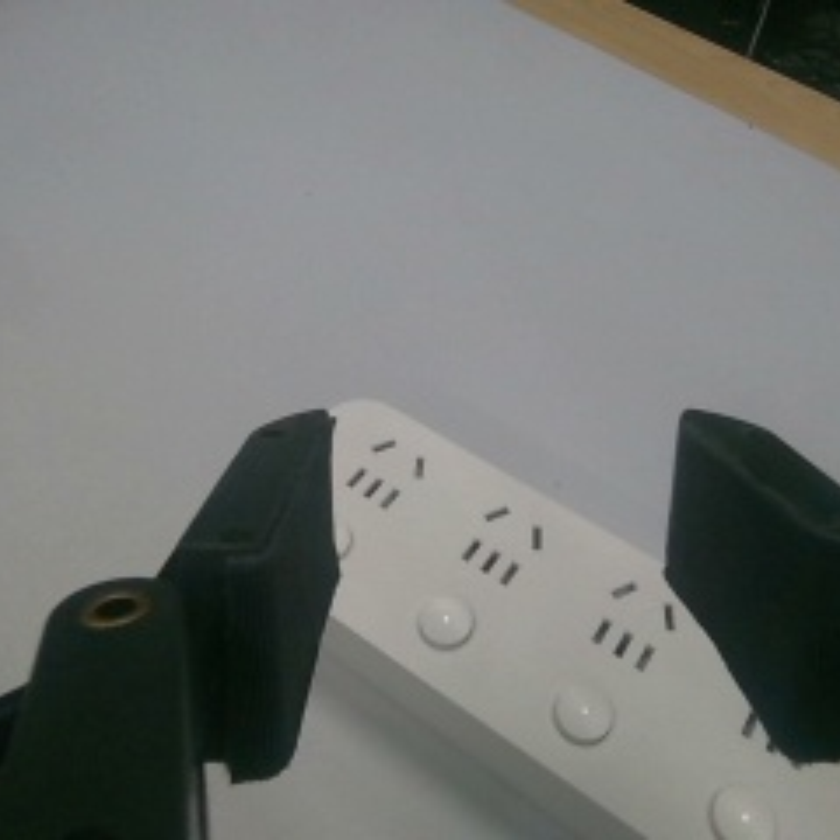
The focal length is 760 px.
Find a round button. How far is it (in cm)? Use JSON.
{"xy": [582, 708], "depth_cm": 18.9}
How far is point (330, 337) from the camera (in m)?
0.311
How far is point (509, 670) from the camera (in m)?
0.196
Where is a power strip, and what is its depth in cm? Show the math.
Position in the image: (516, 624)
Opposite edges: (501, 770), (653, 561)
Size in the image = √((653 − 501)² + (770 − 561)²) = 258 px
Real size ≈ 7.0 cm
Distance = focal length × real size / size in the image = 760 × 7.0 / 258 = 20.6 cm
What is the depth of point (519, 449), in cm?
27.9
